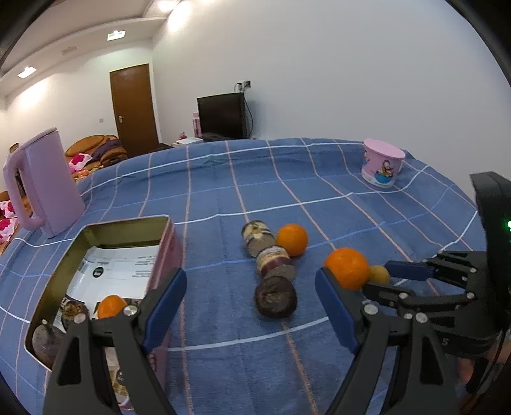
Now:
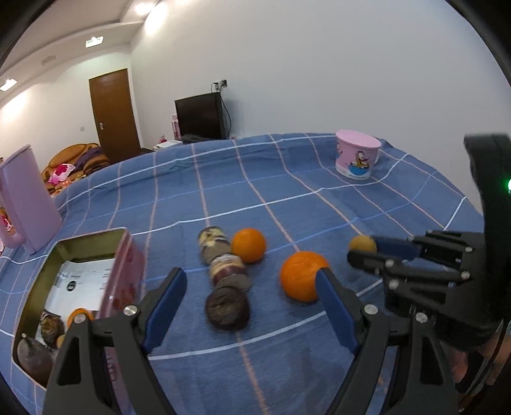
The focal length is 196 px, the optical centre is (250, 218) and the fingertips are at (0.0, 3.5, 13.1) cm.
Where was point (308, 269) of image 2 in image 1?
[350, 263]
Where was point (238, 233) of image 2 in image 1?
[283, 227]
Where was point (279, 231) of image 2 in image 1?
[315, 229]
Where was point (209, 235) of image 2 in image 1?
[255, 228]
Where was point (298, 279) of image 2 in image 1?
[342, 272]
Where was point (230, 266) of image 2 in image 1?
[279, 257]
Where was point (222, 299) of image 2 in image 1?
[273, 288]
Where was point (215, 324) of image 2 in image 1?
[263, 312]
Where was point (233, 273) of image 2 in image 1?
[283, 264]
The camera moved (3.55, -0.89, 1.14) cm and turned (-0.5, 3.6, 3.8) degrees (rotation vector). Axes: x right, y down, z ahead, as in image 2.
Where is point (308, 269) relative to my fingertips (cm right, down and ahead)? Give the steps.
Match in image 1: (350, 263)
Lens distortion: too large to triangulate
Estimated depth ≈ 15.1 cm
Right of the camera ≈ 4.8 cm
Down from the camera ≈ 4.2 cm
From the fingertips = (right, down, depth) - fingertips = (4.8, 4.2, 15.1) - (0.0, 3.5, 13.1) = (4.8, 0.7, 2.0) cm
Between the fingers? no
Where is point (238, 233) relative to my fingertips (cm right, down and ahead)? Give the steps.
Match in image 1: (283, 227)
Lens distortion: small
Corrected for the turn = (283, 227) rotated by (0.5, -3.6, -3.8) degrees = (271, 223)
Parallax in x = 271 - 238 = 33 px
Pixels from centre = 271 - 250 = 21 px
Depth = (focal length * move right - pixels from centre * move ahead) / parallax = (196 * 3.55 - 21 * 1.14) / 33 = (695.8 - 23.94) / 33 = 671.86 / 33 = 20.4 cm
Right of the camera = (x - centre x) * depth / focal length = (238 - 250) * 20.4 / 196 = -1.2 cm
Down from the camera = (y - centre y) * depth / focal length = (233 - 218) * 20.4 / 196 = 1.6 cm
From the fingertips = (right, down, depth) - fingertips = (-1.2, 1.6, 20.4) - (0.0, 3.5, 13.1) = (-1.2, -1.9, 7.3) cm
Between the fingers? no
